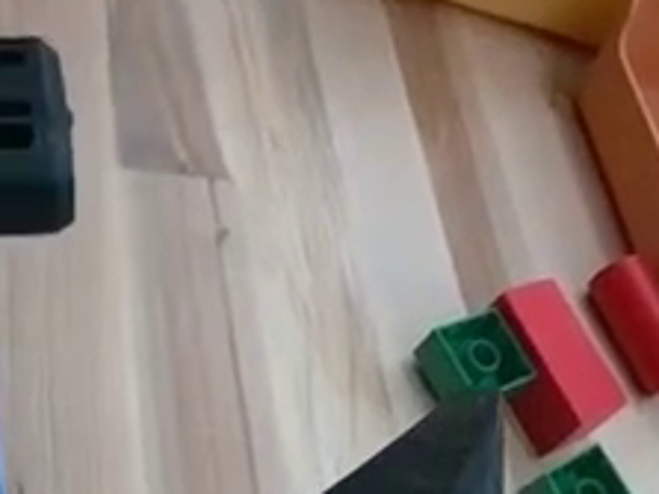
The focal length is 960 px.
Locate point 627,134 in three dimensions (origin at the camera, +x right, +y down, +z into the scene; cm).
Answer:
(14.6, -5.5, 45.2)

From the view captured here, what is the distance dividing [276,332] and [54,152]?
145 millimetres

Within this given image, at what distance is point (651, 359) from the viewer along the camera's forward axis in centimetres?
39.8

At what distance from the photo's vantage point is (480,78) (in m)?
0.488

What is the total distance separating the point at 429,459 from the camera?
0.085m

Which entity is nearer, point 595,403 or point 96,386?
point 96,386

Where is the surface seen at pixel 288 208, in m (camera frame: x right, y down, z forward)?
(-0.014, -0.015, 0.390)

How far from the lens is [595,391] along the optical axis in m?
0.356

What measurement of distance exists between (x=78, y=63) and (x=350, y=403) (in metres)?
0.165

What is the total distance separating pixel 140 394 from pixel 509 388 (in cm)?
12.9

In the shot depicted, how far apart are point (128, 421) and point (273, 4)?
0.718ft

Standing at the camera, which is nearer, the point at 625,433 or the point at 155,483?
the point at 155,483

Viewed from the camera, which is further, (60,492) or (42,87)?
(60,492)

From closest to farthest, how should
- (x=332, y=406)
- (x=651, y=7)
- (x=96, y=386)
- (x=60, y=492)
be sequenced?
1. (x=60, y=492)
2. (x=96, y=386)
3. (x=332, y=406)
4. (x=651, y=7)

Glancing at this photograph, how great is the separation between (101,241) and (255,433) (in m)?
0.084

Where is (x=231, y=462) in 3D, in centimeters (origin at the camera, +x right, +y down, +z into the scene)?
(-2.9, 6.9, 32.1)

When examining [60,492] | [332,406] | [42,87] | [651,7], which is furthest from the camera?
[651,7]

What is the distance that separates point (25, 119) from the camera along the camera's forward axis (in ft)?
0.749

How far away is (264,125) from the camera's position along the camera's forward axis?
16.16 inches

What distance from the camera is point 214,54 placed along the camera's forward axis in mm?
423

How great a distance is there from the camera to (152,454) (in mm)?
314

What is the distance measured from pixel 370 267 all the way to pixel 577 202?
131 mm

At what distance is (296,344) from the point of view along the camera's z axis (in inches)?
14.00
